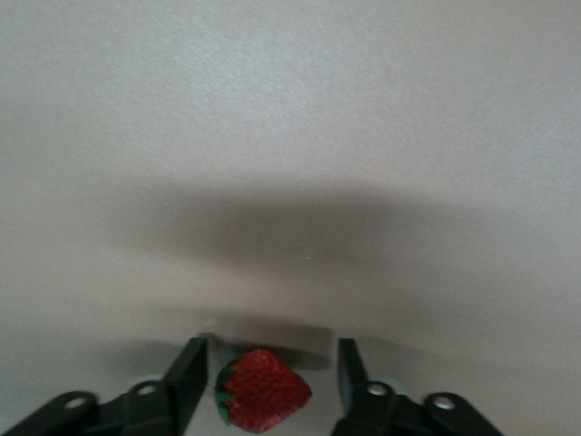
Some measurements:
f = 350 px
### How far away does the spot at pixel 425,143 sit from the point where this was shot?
139 mm.

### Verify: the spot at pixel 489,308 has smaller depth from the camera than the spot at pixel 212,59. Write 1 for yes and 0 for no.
0

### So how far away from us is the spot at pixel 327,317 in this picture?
153 mm.

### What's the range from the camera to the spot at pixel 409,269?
149 mm.

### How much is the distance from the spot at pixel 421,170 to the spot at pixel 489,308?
69 mm.

